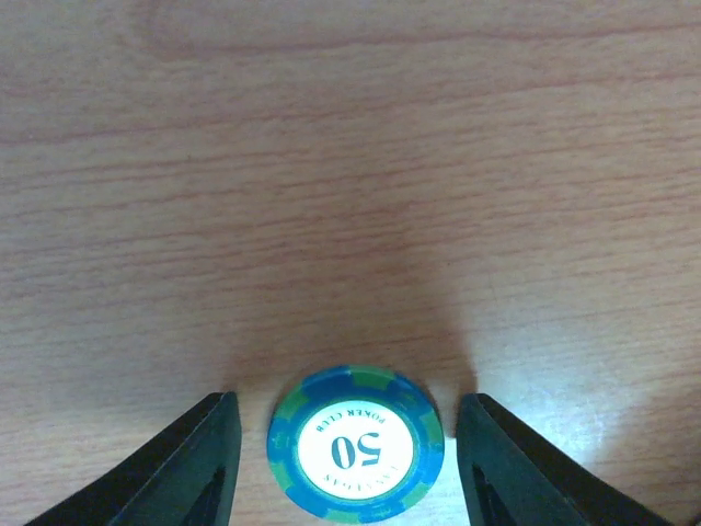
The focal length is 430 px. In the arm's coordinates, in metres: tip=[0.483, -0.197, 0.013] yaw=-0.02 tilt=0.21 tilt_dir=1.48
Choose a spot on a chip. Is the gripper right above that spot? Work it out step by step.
Chip: at (356, 444)
Spot straight below the gripper: (349, 419)
Gap right in the image: about 0.002 m
Gap up in the image: about -0.003 m
Image right, in the arm's axes = (cos(yaw), sin(yaw)) = (cos(-0.02), sin(-0.02)) = (1.000, -0.020)
Image up, in the arm's axes = (-sin(yaw), cos(yaw)) = (0.020, 1.000)
Move = gap right * image right + gap up * image up = 0.002 * (1.000, -0.020) + (-0.003) * (0.020, 1.000) = (0.002, -0.003) m
Goal = tip + move = (0.483, -0.197) + (0.002, -0.003) = (0.485, -0.200) m
Length of the move = sqrt(0.002^2 + (-0.003)^2) = 0.004 m
Lined up (within 0.02 m)? 0.004 < 0.02, so yes
